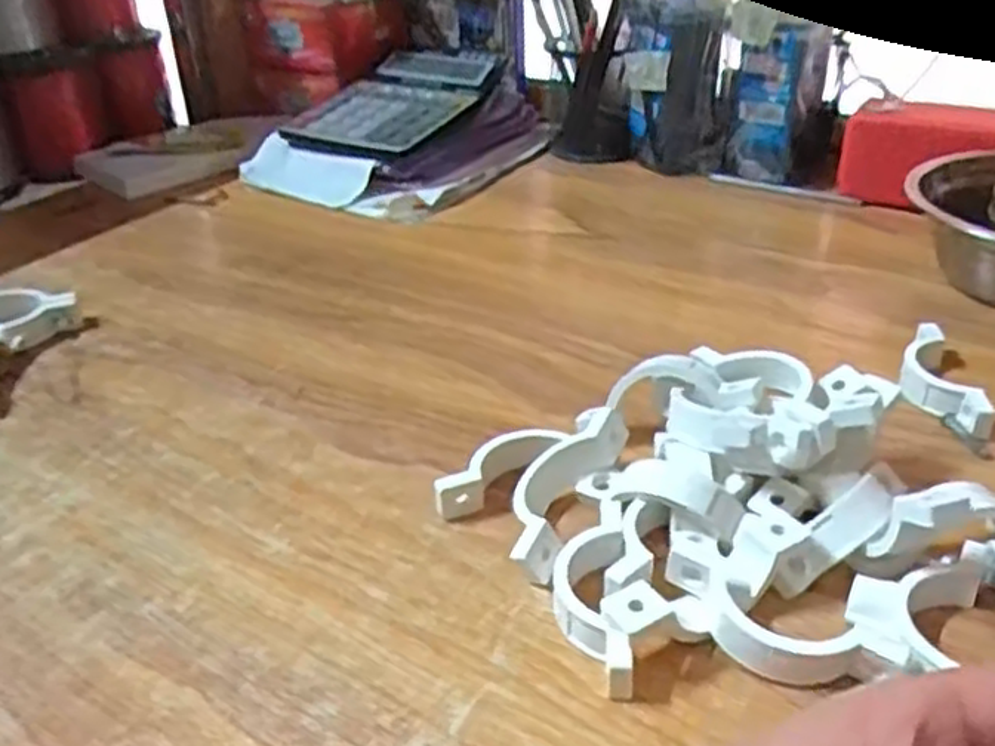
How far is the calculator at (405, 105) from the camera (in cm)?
82.4
